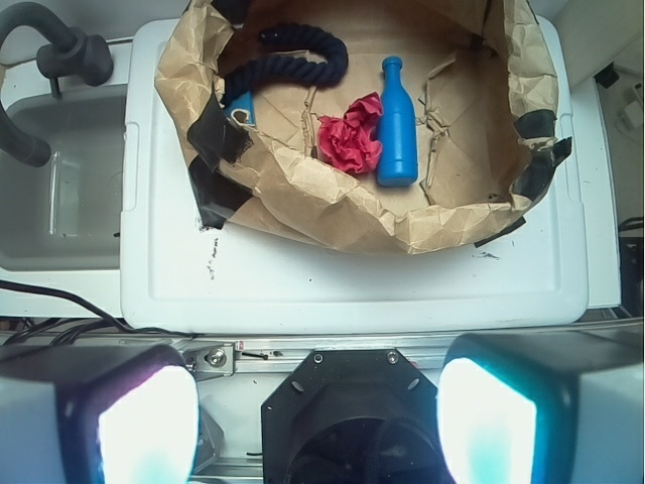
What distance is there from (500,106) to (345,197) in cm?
19.2

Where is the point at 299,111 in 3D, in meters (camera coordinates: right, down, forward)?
(-0.006, -0.124, 0.302)

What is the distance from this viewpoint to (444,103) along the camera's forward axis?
0.959 ft

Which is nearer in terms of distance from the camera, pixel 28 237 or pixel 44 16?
pixel 44 16

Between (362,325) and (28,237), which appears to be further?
(28,237)

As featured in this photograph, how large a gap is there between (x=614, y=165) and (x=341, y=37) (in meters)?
0.298

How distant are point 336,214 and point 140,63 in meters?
0.290

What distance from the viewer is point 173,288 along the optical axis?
303 millimetres

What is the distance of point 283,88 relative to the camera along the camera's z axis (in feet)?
0.999

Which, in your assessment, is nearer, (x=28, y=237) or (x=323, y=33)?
(x=323, y=33)

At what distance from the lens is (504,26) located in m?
0.200

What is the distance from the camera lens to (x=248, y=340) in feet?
0.978

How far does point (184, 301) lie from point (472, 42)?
0.353 meters

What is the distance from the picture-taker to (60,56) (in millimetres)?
310

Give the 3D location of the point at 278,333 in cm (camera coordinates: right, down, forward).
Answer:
(-2.5, 7.6, 29.4)

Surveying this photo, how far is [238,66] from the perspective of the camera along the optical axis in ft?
0.958

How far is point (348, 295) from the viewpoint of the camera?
293 mm

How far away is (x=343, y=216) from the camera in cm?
19.0

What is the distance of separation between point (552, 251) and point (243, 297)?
0.287 meters

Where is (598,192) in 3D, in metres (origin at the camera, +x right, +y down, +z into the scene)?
(0.284, -0.053, 0.300)

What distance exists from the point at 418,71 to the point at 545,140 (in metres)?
0.154
